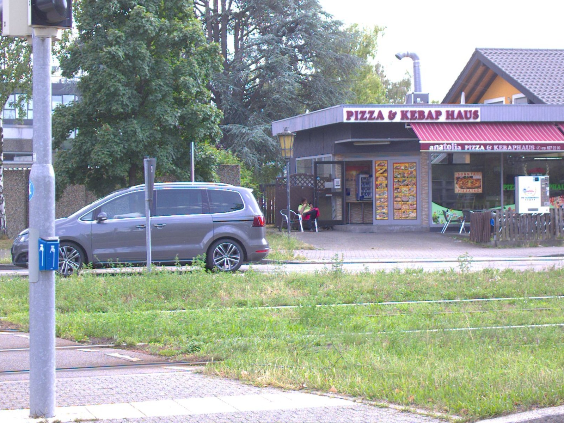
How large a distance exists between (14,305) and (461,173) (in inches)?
1317

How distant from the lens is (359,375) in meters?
8.88

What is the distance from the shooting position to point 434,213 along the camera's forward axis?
1505 inches

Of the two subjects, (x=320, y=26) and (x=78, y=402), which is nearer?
(x=78, y=402)

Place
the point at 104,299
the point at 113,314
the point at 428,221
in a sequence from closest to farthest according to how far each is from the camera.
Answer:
the point at 113,314 → the point at 104,299 → the point at 428,221

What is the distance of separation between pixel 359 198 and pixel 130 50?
11943 millimetres

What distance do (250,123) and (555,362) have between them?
2009 inches

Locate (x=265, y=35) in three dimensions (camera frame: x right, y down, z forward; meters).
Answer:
(-0.90, -9.57, 66.08)

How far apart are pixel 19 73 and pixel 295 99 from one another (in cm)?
2899

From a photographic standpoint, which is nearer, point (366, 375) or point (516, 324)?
point (366, 375)

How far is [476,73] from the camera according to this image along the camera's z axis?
5139cm

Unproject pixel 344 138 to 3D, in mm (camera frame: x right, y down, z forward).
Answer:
(2059, -2399, 39792)

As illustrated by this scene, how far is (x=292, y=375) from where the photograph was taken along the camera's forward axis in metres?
8.98

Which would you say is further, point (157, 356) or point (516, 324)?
point (516, 324)

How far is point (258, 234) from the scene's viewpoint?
884 inches

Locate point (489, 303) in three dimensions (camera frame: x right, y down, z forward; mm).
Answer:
(2714, 1202, 15841)

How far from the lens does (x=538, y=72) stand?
157 ft

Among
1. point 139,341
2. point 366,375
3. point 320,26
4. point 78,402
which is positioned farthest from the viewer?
point 320,26

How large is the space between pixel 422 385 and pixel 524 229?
84.1 feet

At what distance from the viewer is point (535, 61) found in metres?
48.8

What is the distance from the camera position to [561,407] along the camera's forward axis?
24.6ft

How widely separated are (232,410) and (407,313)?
695 centimetres

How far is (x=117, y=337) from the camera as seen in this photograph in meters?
12.2
